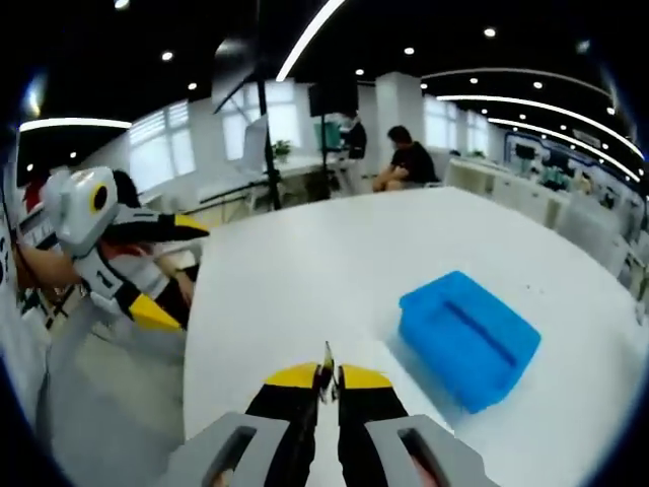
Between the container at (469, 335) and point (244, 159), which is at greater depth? In this photo, of the container at (469, 335) and point (244, 159), the more distant one is point (244, 159).
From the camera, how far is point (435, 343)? Point (435, 343) appears at a camera distance of 7.8 in.
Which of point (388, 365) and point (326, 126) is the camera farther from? Ranking point (388, 365) and point (326, 126) by depth, the farther comes out as point (326, 126).
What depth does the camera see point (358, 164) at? Looking through the camera, point (358, 164) is about 90.6 in away.
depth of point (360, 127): The distance from the camera to point (360, 127) comes out to 88.4 in.
